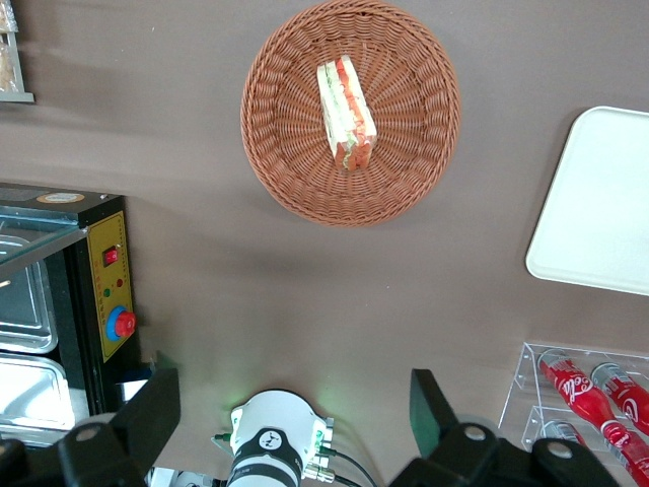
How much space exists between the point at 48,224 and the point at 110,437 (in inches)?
21.50

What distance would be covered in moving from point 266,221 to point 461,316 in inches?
14.57

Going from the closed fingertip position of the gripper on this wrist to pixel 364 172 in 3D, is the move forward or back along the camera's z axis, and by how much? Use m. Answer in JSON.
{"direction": "forward", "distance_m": 0.428}

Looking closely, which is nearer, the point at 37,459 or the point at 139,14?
the point at 37,459

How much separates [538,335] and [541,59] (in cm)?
44.1

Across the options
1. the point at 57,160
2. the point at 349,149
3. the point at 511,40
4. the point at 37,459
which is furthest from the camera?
the point at 57,160

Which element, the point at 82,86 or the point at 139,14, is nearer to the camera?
the point at 139,14

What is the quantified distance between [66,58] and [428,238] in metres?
0.611

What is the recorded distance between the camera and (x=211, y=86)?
22.70 inches

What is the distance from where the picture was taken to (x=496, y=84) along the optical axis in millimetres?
549

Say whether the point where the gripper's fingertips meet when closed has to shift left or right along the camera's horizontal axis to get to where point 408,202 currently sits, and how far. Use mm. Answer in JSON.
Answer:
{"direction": "right", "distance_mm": 128}

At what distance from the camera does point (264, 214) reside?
0.638 metres

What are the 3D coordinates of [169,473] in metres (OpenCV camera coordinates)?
(-0.348, 0.497, 0.865)

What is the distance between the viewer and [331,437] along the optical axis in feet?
2.583

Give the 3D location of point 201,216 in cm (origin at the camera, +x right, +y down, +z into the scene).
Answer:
(-20.8, -5.3, 64.7)

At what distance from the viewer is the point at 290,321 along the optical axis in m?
0.704

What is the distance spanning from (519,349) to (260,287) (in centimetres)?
47.0

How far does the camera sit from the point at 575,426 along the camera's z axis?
0.682 metres

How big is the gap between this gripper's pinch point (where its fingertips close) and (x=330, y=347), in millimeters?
568

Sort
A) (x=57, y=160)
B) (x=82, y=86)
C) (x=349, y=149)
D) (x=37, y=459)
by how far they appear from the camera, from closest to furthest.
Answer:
(x=37, y=459) < (x=349, y=149) < (x=82, y=86) < (x=57, y=160)

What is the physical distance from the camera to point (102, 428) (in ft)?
0.354

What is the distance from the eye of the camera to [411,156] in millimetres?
578

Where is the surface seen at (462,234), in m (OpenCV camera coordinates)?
(0.217, -0.022, 0.628)

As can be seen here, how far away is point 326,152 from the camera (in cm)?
58.4

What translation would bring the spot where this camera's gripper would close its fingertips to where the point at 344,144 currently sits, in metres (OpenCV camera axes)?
(0.033, -0.178, 0.311)

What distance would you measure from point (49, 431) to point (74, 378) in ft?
0.585
